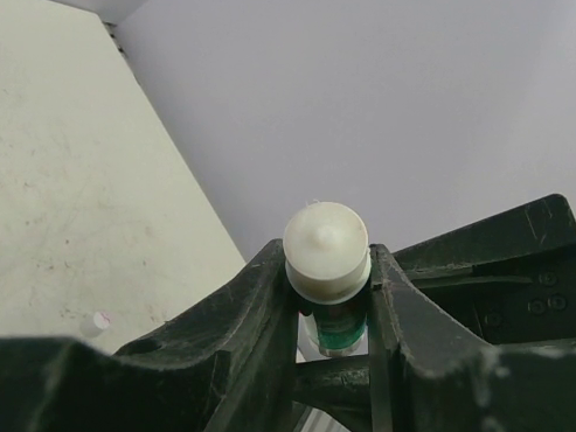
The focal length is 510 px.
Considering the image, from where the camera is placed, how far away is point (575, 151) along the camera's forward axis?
75.0 cm

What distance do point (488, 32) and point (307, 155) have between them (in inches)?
14.06

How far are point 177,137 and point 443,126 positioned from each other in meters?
0.473

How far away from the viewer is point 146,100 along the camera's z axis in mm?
869

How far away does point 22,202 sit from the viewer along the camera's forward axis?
561mm

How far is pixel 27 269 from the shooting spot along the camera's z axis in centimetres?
52.7

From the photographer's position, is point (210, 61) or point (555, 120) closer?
point (555, 120)

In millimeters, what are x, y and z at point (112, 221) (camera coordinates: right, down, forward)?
(-215, 6, 659)

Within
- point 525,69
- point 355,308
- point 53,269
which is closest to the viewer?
point 355,308

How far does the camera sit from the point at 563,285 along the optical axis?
0.609 ft

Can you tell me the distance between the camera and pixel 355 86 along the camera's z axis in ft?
2.719

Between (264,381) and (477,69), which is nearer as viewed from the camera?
(264,381)

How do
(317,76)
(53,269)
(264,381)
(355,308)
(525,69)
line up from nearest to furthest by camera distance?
(264,381) → (355,308) → (53,269) → (525,69) → (317,76)

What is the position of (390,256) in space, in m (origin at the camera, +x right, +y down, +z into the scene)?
(0.026, 0.010, 0.127)

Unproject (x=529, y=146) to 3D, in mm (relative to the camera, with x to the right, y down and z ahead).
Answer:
(389, -111, 768)

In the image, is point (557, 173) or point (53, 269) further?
point (557, 173)

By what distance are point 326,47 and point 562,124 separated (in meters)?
0.402

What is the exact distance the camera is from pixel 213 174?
929 mm

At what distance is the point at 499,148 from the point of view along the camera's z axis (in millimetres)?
781

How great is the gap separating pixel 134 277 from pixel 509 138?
1.939 ft

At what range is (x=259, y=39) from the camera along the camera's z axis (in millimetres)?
863

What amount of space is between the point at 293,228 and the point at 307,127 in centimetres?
77.3

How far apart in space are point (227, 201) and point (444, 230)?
15.25 inches
